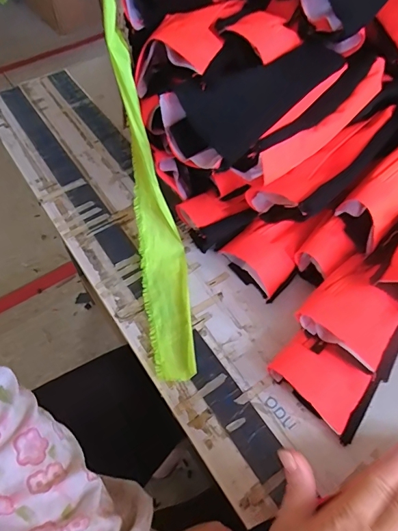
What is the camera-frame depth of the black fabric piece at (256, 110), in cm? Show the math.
Opposite edges: (184, 114), (344, 64)
True size across the view ≈ 18.4 cm
Size in the image = √((344 − 184)² + (114 − 64)²) = 168 px
Focal length ≈ 400 px
Depth = focal length × true size ÷ size in the image = 400 × 18.4 ÷ 168 = 43.8 cm
